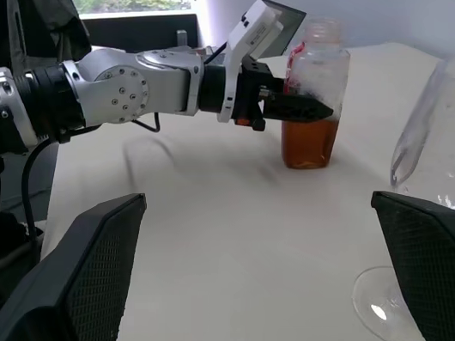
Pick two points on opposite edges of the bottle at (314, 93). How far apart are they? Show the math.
Real size ≈ 16.5 cm
Edges: (306, 169), (323, 18)
Apparent size = √((323 − 306)² + (169 − 18)²) = 152 px
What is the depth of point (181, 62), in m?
0.329
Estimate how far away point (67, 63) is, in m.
0.301
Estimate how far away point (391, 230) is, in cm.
9.4
